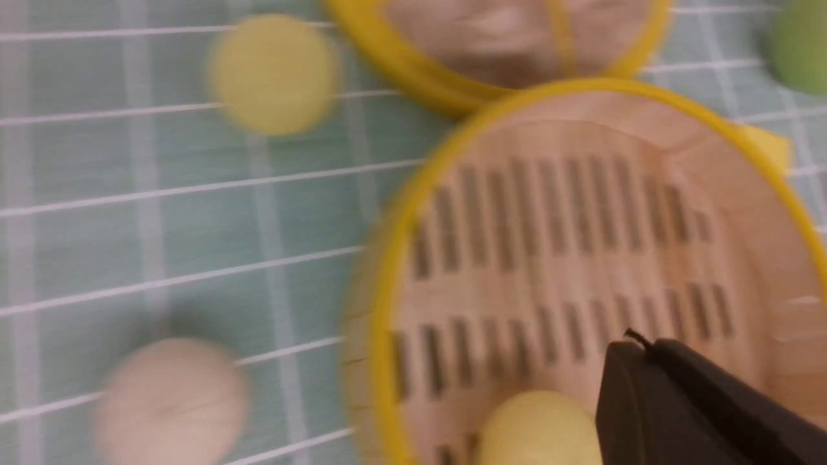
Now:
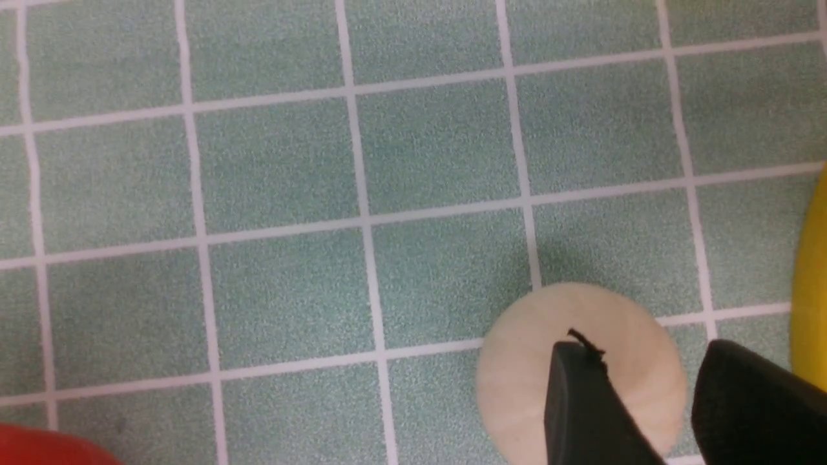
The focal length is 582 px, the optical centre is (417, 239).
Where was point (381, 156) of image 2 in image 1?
[37, 258]
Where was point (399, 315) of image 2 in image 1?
[50, 373]
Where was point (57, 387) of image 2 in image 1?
out of view
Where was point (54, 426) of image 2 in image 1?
out of view
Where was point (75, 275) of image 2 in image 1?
out of view
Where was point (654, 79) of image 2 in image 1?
[242, 199]
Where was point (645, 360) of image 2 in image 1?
[205, 375]
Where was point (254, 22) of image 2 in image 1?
out of view
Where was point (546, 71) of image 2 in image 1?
[166, 195]
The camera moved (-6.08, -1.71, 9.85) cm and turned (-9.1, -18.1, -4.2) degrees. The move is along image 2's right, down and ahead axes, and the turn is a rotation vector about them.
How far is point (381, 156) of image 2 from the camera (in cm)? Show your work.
Same point in image 1: (37, 258)
Lens distortion: small
Corrected for the turn = (37, 258) rotated by (9.1, 18.1, 4.2) degrees = (261, 150)
Shift in x = 261 - 381 = -120 px
Pixels from centre = 261 - 417 = -156 px
Depth = (focal length * move right - pixels from centre * move ahead) / shift = (582 * (-6.08) - (-156) * 9.85) / (-120) = (-3538.56 - (-1536.6)) / (-120) = -2001.96 / (-120) = 16.7 cm
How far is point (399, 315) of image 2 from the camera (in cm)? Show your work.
Same point in image 1: (50, 373)
Lens distortion: small
Corrected for the turn = (50, 373) rotated by (9.1, 18.1, 4.2) degrees = (271, 250)
Shift in x = 271 - 399 = -128 px
Pixels from centre = 271 - 417 = -146 px
Depth = (focal length * move right - pixels from centre * move ahead) / shift = (582 * (-6.08) - (-146) * 9.85) / (-128) = (-3538.56 - (-1438.1)) / (-128) = -2100.46 / (-128) = 16.4 cm
